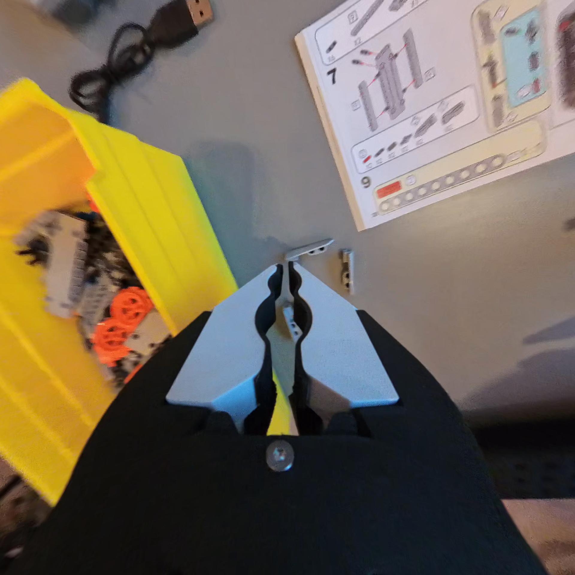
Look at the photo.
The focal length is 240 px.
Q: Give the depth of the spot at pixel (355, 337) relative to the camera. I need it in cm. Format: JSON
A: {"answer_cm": 8.3}
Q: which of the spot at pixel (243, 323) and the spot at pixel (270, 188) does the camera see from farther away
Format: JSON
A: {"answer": "spot at pixel (270, 188)"}
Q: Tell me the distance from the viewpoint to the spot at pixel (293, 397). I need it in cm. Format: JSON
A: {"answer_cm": 25.7}
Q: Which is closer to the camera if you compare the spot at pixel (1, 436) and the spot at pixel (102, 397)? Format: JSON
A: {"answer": "spot at pixel (1, 436)"}
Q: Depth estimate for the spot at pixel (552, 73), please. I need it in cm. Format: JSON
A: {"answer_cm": 12.3}
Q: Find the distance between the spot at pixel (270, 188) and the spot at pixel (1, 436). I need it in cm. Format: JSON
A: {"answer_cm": 29.0}
